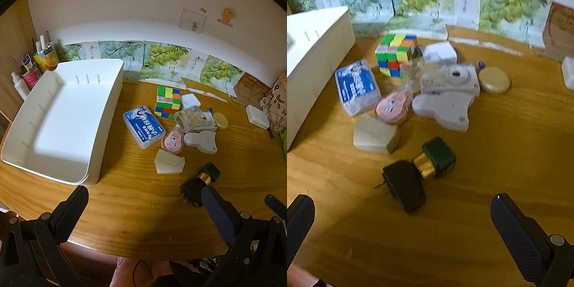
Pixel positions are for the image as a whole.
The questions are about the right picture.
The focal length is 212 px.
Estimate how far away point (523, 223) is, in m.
0.075
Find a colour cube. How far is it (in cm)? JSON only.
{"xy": [397, 55], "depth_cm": 30.7}
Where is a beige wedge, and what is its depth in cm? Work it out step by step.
Position in the image: (376, 136)
Opposite edges: (354, 128), (398, 143)
Size in pixels = √((398 − 354)² + (143 − 128)²) = 46 px
Real size ≈ 6.3 cm
Depth = focal length × real size ÷ size in pixels = 212 × 6.3 ÷ 46 = 29.0 cm
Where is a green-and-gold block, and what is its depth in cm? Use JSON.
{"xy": [438, 154], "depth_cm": 22.9}
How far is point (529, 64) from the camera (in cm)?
33.3
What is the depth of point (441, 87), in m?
0.300
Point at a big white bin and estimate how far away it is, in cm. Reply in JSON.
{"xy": [318, 64], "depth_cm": 32.4}
